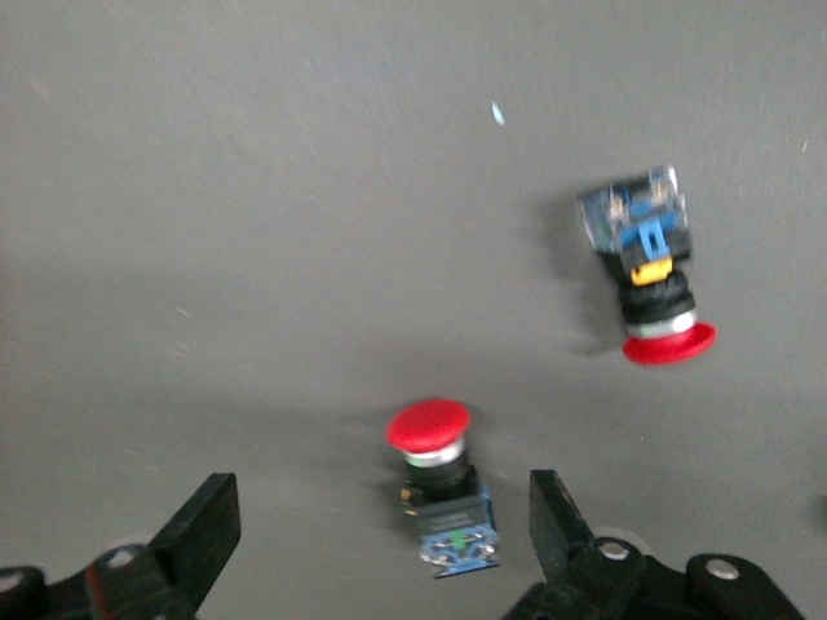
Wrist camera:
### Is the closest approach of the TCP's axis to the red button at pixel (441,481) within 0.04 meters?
yes

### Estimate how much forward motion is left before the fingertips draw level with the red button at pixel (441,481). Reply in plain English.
Along where the gripper points, the separation between its tips and the red button at pixel (441,481) is 0.067 meters.

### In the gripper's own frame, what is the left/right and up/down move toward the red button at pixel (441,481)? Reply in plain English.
To line the gripper up with the red button at pixel (441,481) in its own frame, it should move 0.021 meters to the right and 0.021 meters down.

